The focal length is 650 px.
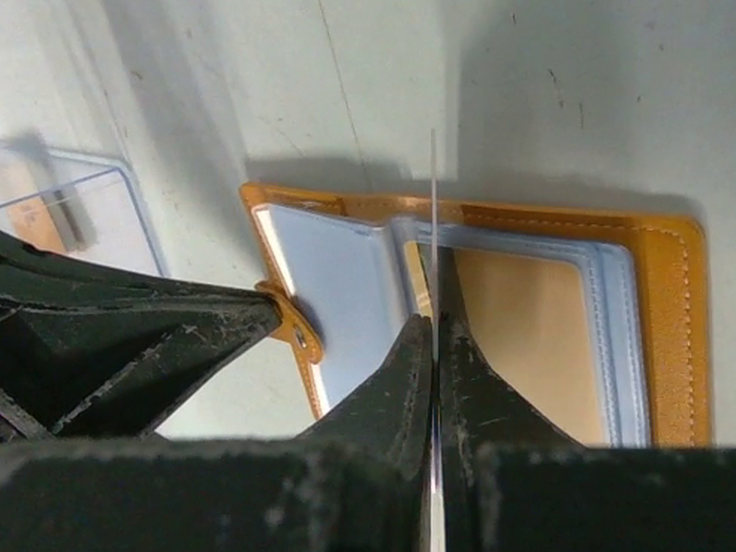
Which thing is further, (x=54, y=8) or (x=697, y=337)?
(x=54, y=8)

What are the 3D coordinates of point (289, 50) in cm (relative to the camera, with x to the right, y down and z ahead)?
(-2.2, -6.5, 18.7)

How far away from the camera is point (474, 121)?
149 mm

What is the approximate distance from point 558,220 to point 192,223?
0.18m

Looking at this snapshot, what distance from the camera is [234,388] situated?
1.091 feet

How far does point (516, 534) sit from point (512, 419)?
5.5 cm

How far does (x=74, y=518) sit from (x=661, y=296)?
4.87 inches

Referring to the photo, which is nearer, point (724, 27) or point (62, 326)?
point (724, 27)

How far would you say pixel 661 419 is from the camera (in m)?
0.14

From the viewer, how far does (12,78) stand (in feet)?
1.20

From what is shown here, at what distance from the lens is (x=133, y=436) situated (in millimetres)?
233

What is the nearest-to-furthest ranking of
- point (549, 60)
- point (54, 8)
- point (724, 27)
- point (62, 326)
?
point (724, 27)
point (549, 60)
point (62, 326)
point (54, 8)

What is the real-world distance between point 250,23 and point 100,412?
13.5cm

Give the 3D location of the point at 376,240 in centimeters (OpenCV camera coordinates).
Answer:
(0.3, -1.0, 18.2)

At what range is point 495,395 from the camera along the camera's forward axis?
95 mm

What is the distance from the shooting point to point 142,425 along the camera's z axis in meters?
0.23

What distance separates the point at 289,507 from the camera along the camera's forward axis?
34mm

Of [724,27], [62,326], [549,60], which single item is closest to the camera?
[724,27]

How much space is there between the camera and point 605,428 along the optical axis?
154mm

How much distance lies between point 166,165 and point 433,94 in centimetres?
15.7

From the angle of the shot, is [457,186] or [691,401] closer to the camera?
[691,401]

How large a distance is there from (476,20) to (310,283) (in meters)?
0.11

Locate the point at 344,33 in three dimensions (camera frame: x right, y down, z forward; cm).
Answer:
(-0.6, -6.4, 16.8)
